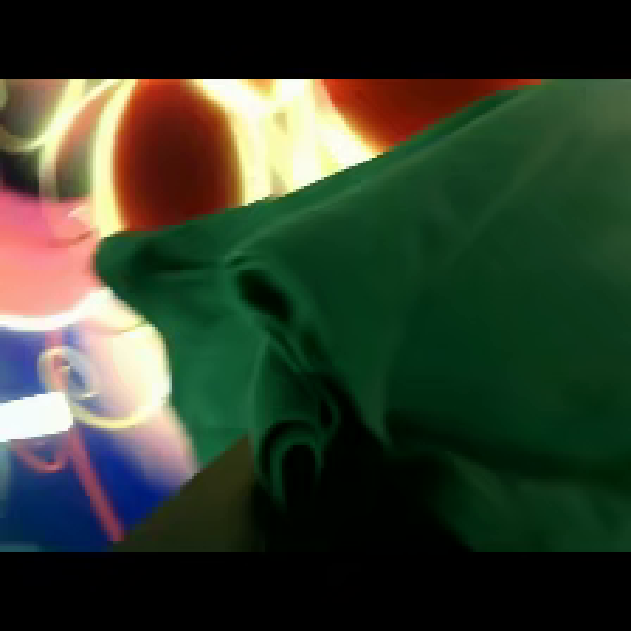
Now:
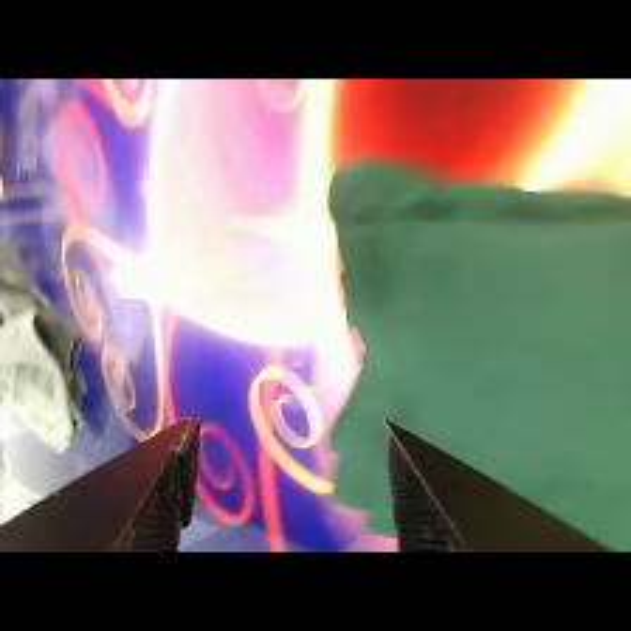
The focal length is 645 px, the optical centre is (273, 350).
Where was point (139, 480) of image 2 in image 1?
on the gripper
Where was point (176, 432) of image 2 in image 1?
on the gripper
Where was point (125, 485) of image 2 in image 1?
on the gripper
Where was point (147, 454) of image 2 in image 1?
on the gripper
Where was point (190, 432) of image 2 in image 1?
on the gripper
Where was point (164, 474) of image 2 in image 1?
on the gripper
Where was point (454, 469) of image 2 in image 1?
on the gripper
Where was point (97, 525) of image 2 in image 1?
on the gripper
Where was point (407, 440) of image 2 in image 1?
on the gripper
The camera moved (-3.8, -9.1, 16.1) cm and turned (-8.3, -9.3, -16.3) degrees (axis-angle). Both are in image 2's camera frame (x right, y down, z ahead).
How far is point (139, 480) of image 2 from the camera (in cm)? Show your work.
Match in image 1: it moves with the camera, so can't triangulate
Estimated depth: about 12.6 cm
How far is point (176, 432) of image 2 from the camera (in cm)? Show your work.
Match in image 1: it moves with the camera, so can't triangulate
Estimated depth: about 15.3 cm
